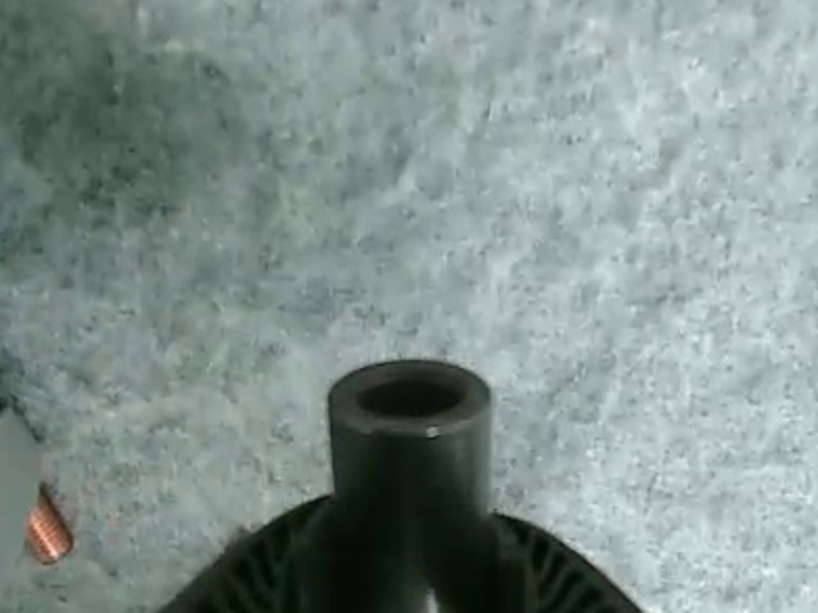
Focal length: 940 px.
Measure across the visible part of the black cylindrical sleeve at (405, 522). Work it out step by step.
Real span ≈ 2.2 cm
Edges: (317, 519), (492, 526)
Span in the image = √((492 − 317)² + (526 − 519)²) = 175 px
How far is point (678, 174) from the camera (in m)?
0.20
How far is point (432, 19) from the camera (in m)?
0.19
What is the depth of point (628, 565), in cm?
22.2
